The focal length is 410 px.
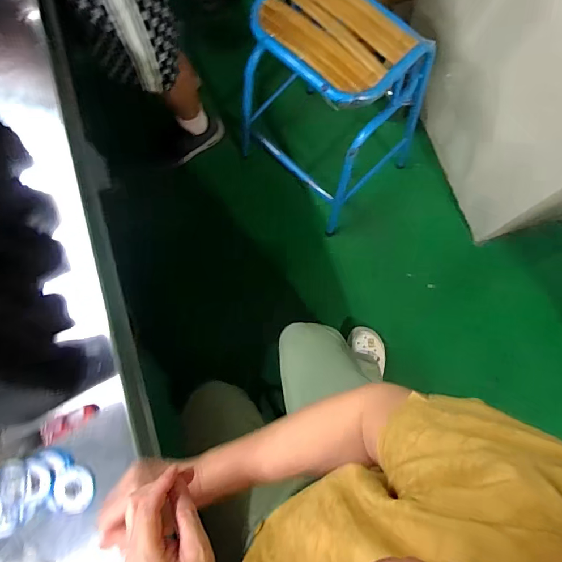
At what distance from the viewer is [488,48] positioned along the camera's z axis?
36.63 inches

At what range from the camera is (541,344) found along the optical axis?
1.194 m

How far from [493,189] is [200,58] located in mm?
1063

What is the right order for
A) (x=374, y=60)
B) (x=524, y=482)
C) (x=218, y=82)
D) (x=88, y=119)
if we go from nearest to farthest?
(x=524, y=482)
(x=374, y=60)
(x=88, y=119)
(x=218, y=82)

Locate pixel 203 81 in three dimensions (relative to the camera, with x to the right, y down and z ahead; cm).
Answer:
(-27.7, -71.0, 145.8)

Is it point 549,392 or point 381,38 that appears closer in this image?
point 381,38

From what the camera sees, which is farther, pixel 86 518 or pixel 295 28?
pixel 295 28

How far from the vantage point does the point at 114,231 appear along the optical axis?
1.345 meters

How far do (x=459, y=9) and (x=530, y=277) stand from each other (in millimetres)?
760

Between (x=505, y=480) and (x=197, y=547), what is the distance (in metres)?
0.264

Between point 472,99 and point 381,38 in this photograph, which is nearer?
point 381,38

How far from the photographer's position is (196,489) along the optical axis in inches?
16.47

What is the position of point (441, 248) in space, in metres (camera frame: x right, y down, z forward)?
(0.496, -0.101, 1.270)

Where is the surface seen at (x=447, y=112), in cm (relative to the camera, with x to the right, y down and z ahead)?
(47.8, -48.3, 117.5)

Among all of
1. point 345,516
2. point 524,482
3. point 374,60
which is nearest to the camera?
point 524,482

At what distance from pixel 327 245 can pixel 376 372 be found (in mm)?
398

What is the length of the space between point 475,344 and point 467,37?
0.830 metres

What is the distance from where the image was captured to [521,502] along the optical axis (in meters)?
0.185

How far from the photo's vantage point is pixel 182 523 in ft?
1.139

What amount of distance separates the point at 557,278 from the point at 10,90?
1.376 metres

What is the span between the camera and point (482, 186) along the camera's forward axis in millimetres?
1115

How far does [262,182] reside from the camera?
1.327 metres

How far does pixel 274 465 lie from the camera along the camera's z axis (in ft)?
1.371
